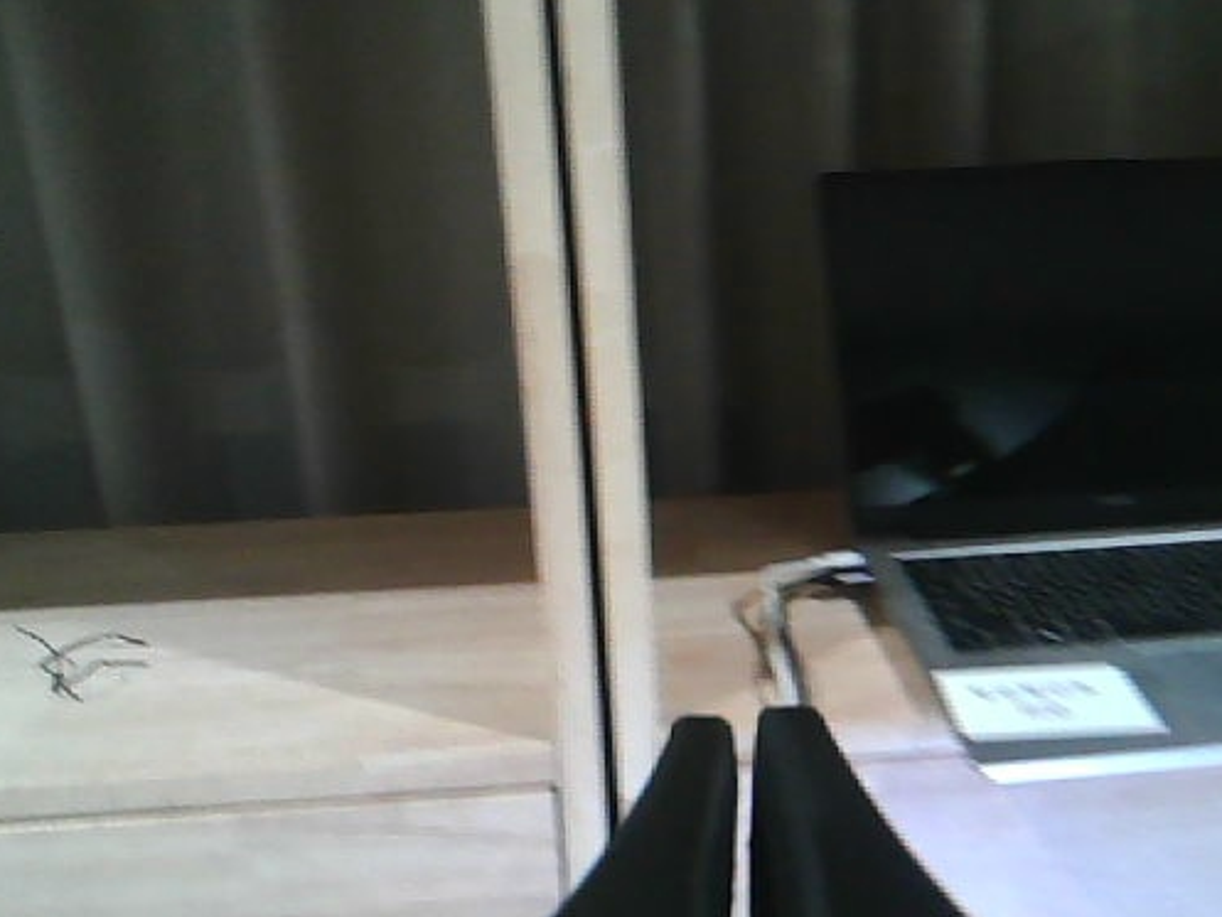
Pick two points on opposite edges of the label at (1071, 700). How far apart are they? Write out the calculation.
Physical span ≈ 8.1 cm
Edge pixels: (946, 706), (1143, 697)
Apparent span = √((1143 - 946)² + (706 - 697)²) = 197 px
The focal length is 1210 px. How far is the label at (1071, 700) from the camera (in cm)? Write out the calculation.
Distance = focal length × physical span / apparent span = 1210 × 8.1 / 197 = 49.8 cm
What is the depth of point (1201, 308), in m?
0.687
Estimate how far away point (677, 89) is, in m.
0.737
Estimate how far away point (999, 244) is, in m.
0.674
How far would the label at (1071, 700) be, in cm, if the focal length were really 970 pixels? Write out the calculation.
Distance = focal length × physical span / apparent span = 970 × 8.1 / 197 = 39.9 cm
